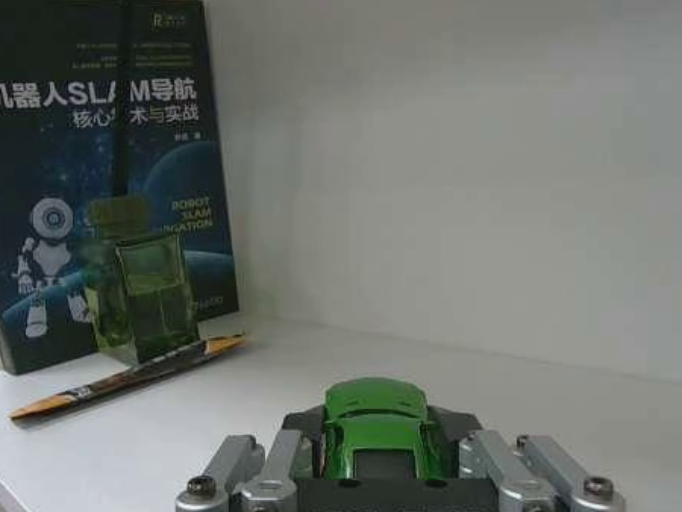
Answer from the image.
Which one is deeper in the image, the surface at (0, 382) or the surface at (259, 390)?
Of the surface at (259, 390) and the surface at (0, 382), the camera is farther from the surface at (0, 382).

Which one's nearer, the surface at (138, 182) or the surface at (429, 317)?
Comparing the surface at (138, 182) with the surface at (429, 317), the nearer to the camera is the surface at (429, 317).

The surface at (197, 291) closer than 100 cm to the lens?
Yes.

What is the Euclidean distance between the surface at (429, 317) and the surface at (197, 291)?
A string stretched from the surface at (429, 317) to the surface at (197, 291) would measure 22.5 cm.

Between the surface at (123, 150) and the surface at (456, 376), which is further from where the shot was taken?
Of the surface at (456, 376) and the surface at (123, 150), the more distant from the viewpoint is the surface at (123, 150).

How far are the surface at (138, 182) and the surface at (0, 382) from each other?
The direct distance between the surface at (138, 182) and the surface at (0, 382) works out to 17.7 cm.

